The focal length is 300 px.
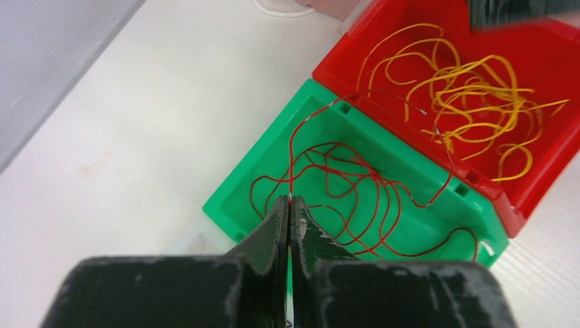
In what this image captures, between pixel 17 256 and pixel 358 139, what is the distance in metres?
0.378

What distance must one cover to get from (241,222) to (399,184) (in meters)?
0.133

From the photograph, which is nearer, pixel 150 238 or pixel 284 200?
pixel 284 200

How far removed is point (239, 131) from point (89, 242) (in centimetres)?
19.4

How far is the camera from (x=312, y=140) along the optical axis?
0.259m

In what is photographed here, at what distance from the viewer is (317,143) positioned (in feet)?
0.877

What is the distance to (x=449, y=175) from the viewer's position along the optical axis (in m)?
0.179

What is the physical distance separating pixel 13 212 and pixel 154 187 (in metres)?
0.176

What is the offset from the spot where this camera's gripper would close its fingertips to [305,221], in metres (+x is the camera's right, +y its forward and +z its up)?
(0.006, -0.044, -0.002)

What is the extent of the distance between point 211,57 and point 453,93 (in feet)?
0.796

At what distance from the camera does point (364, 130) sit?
0.196m

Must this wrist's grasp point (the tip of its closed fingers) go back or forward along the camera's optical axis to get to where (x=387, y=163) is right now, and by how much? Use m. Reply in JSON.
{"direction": "forward", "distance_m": 0.064}

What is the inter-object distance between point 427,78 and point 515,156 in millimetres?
97

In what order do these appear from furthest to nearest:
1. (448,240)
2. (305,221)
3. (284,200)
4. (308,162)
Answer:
(308,162) > (448,240) > (284,200) > (305,221)

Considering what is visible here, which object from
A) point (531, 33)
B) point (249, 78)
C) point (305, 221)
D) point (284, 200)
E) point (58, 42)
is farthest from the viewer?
point (58, 42)

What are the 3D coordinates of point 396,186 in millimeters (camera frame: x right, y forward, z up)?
(87, 252, -19)

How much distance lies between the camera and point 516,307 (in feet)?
0.740

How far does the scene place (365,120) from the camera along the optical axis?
0.644 feet

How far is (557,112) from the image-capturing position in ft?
0.713

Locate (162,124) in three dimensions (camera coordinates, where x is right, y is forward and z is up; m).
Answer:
(-0.141, 0.313, 0.043)

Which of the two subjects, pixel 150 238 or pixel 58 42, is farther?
pixel 58 42

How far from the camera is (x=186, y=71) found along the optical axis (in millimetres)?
320

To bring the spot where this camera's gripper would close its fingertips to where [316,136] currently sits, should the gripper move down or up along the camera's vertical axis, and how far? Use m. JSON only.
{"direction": "up", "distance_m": 0.044}

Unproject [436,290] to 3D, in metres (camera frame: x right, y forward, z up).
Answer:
(0.015, 0.031, -0.013)

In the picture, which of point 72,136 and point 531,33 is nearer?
point 531,33

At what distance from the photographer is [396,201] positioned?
9.94 inches

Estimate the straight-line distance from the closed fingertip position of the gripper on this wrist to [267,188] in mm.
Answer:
94
